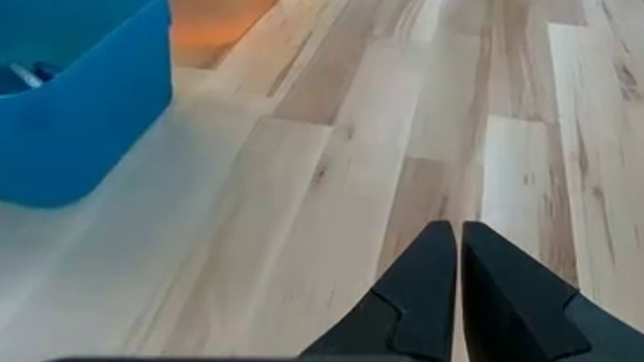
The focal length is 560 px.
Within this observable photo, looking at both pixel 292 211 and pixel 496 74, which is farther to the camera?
pixel 496 74

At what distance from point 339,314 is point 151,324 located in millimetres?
72

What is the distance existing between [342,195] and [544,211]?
0.100 metres

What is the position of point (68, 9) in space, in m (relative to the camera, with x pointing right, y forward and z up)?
(-0.147, 0.352, 0.102)

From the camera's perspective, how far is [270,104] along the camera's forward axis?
346 mm

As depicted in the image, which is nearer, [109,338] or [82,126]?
[109,338]

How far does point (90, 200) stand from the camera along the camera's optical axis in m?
0.288

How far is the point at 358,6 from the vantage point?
0.451 metres

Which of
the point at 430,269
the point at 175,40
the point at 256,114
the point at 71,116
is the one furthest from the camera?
the point at 175,40

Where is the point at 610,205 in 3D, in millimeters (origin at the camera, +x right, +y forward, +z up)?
(145, 263, -13)

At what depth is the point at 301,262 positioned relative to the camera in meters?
0.249

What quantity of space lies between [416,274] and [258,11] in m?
0.384

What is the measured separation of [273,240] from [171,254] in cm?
4.3

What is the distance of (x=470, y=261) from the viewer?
0.085 metres

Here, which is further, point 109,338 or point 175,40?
point 175,40

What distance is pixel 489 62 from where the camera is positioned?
1.227ft

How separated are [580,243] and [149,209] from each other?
20.3 centimetres

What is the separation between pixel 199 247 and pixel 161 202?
1.51 inches

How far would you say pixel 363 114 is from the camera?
0.334 meters

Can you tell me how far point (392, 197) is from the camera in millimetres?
278

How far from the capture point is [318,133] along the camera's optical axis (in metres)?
0.320

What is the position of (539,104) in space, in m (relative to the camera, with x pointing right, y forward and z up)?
(0.137, 0.335, 0.048)

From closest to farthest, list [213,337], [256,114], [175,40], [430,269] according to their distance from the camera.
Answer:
[430,269], [213,337], [256,114], [175,40]
